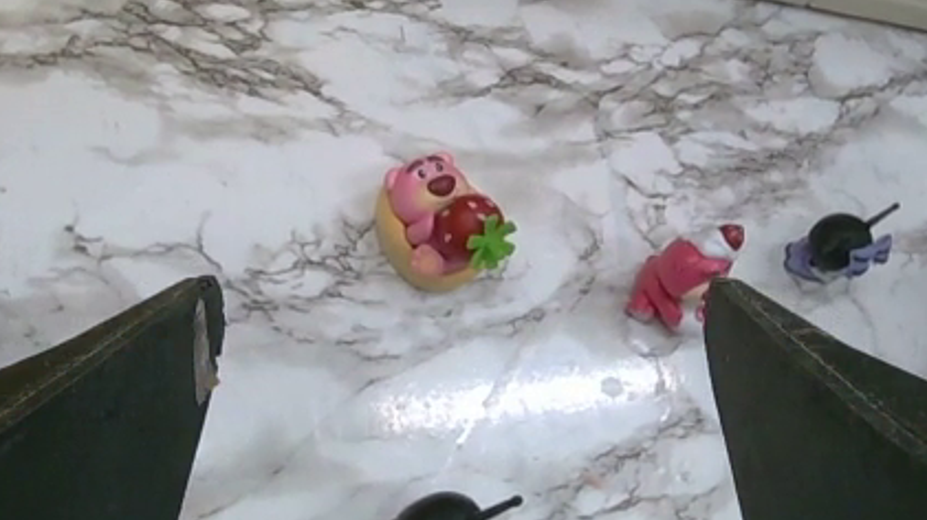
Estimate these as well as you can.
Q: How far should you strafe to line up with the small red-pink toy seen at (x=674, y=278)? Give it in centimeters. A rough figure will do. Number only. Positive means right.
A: 9
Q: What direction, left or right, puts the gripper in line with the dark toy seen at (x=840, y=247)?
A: right
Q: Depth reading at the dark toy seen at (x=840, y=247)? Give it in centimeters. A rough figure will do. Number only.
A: 45
